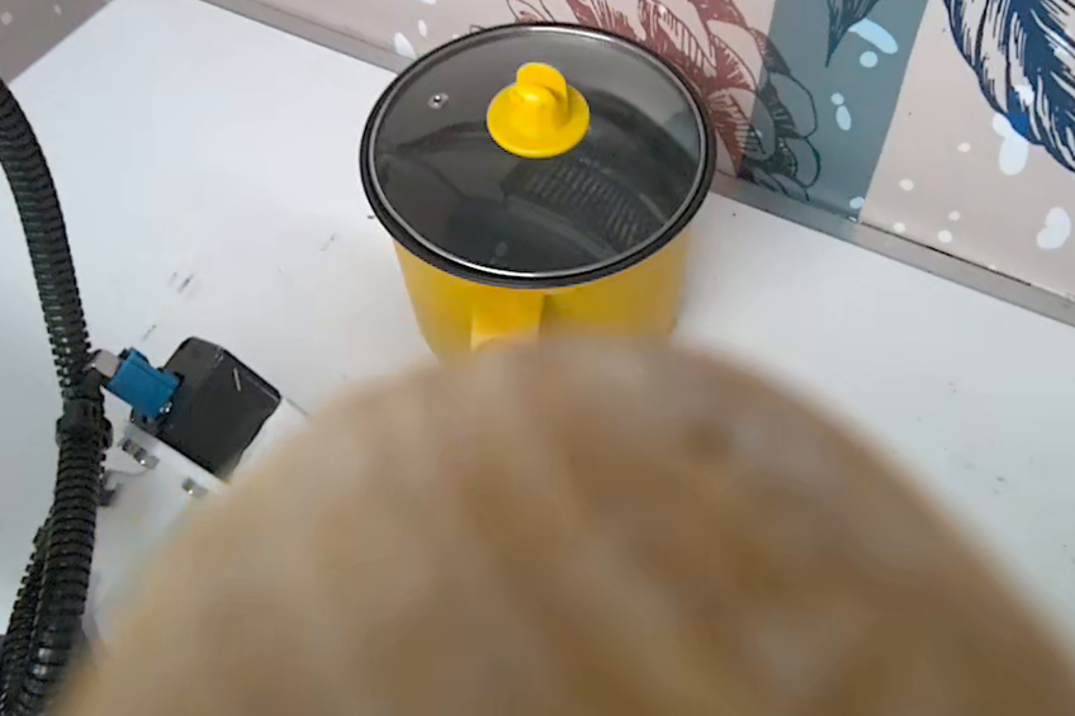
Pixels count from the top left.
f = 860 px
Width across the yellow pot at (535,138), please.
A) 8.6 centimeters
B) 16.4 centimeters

B

